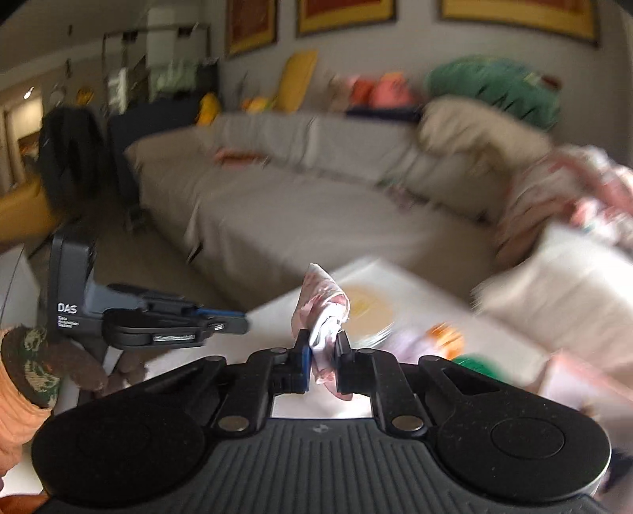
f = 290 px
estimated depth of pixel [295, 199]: 39.5 inches
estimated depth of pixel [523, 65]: 27.9 inches
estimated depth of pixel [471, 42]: 31.8 inches
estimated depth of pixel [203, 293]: 47.9 inches
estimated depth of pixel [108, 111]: 63.8 inches
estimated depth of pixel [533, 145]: 25.9 inches
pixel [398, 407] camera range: 2.4 inches
